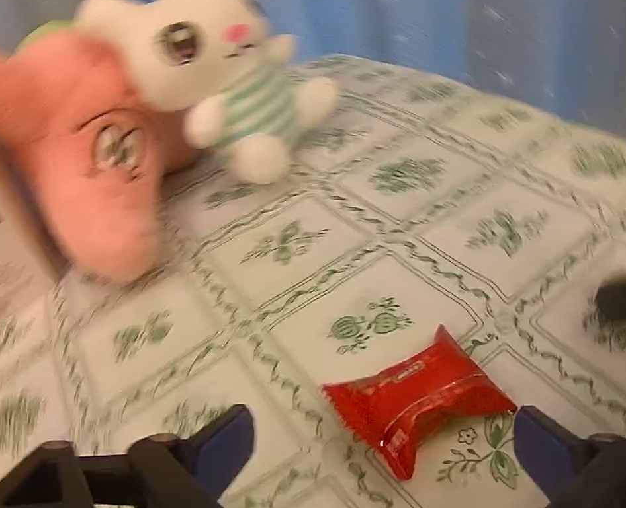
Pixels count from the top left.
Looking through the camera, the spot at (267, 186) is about 14.0 inches away.
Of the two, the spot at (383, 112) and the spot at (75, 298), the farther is the spot at (383, 112).
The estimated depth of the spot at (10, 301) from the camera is 12.5 inches.
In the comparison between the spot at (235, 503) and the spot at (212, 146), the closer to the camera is the spot at (235, 503).
